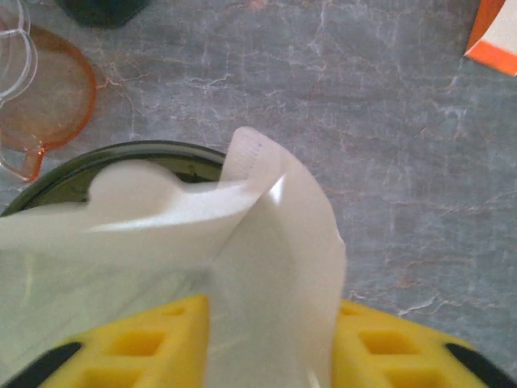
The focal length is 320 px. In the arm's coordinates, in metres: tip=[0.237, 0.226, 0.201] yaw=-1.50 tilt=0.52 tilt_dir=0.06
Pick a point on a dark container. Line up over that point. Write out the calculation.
Dark container: at (107, 14)
Going straight down, the gripper lands at: (260, 244)
Error right in the image ≈ -0.133 m
Error up in the image ≈ 0.199 m
Image right, in the arm's axes = (cos(yaw), sin(yaw)) = (cos(-1.50), sin(-1.50)) = (0.071, -0.997)
Image up, in the arm's axes = (-sin(yaw), cos(yaw)) = (0.997, 0.071)
Move = error right × image right + error up × image up = -0.133 × (0.071, -0.997) + 0.199 × (0.997, 0.071) = (0.189, 0.147) m
Target = tip + move = (0.237, 0.226) + (0.189, 0.147) = (0.426, 0.373) m
Length of the move = √(0.189² + 0.147²) = 0.239 m
Lined up to begin with (within 0.02 m)? 0.239 ≥ 0.02, so no
